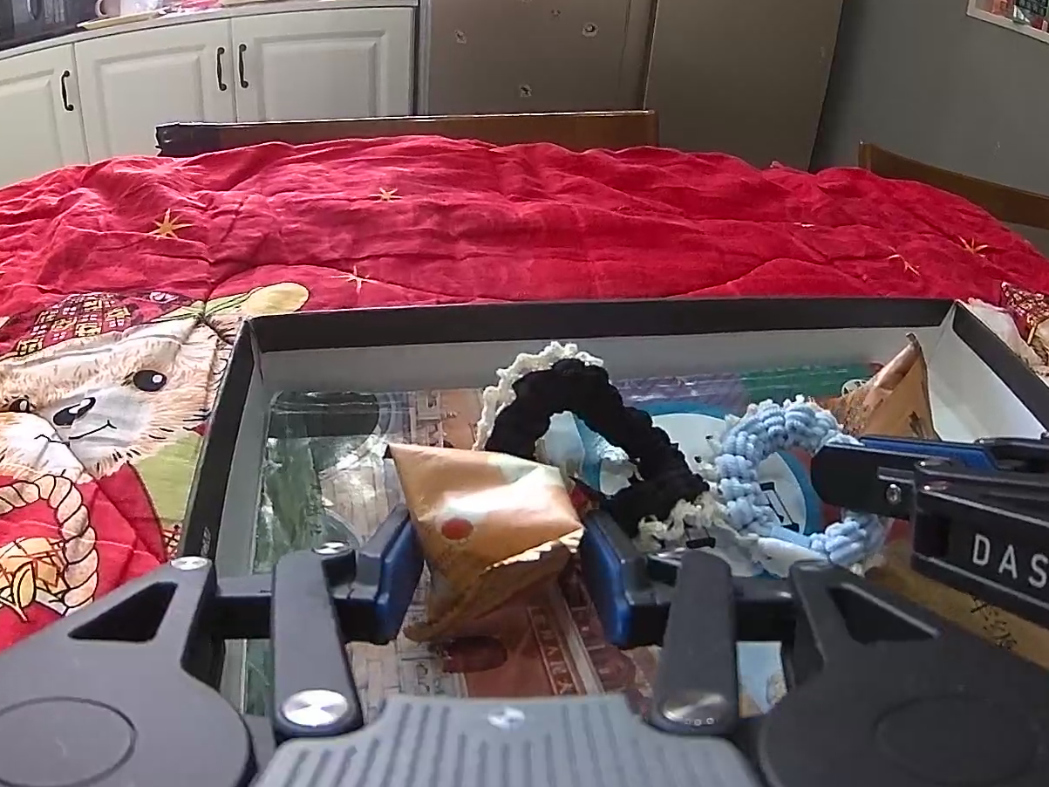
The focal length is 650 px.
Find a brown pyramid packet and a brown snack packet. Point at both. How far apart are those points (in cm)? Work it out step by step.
Brown pyramid packet: at (890, 402), depth ≈ 19.8 cm
Brown snack packet: at (498, 524), depth ≈ 13.1 cm
Difference across the image ≈ 13.7 cm
Depth difference = 19.8 - 13.1 = 6.7 cm
Distance = √(difference across the image² + depth difference²) = √(13.7² + 6.7²) = 15.3 cm
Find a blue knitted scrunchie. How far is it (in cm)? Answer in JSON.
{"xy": [769, 426], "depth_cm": 19.7}
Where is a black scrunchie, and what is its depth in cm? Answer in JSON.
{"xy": [575, 386], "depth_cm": 19.1}
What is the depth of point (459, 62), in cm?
116.8
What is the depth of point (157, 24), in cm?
127.7
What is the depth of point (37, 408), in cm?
21.7
